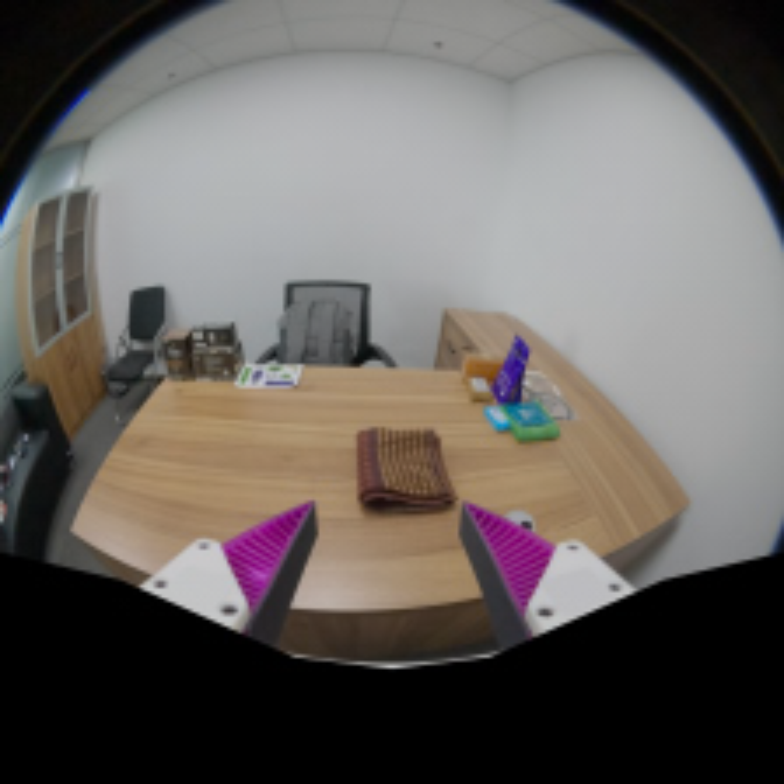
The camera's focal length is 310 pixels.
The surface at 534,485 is 0 cm above the table.
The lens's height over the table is 45 cm.
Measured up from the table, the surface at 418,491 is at 4 cm.
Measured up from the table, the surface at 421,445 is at 3 cm.
